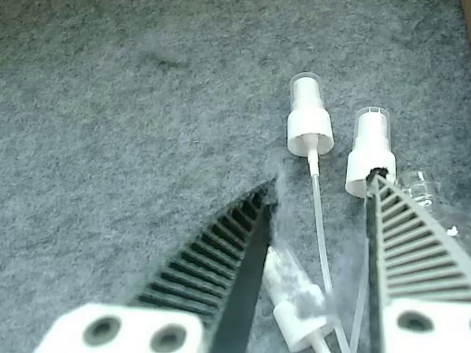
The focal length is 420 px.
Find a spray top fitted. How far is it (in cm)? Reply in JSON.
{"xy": [371, 153], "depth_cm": 18.9}
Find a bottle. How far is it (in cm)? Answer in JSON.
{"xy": [416, 183], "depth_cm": 19.2}
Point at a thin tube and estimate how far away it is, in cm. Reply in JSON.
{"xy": [322, 244], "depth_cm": 18.8}
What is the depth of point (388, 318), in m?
0.076
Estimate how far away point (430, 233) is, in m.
0.103
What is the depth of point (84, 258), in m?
0.214
